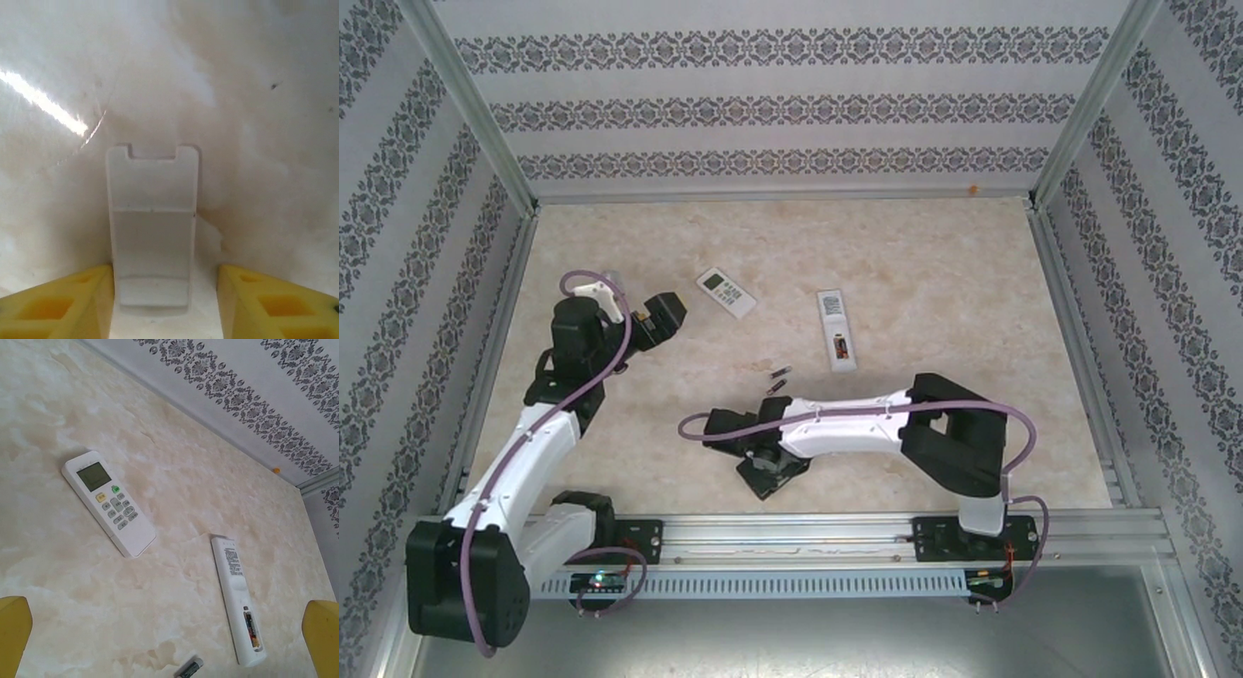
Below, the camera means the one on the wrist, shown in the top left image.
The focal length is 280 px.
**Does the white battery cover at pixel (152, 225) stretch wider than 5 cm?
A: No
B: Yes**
A

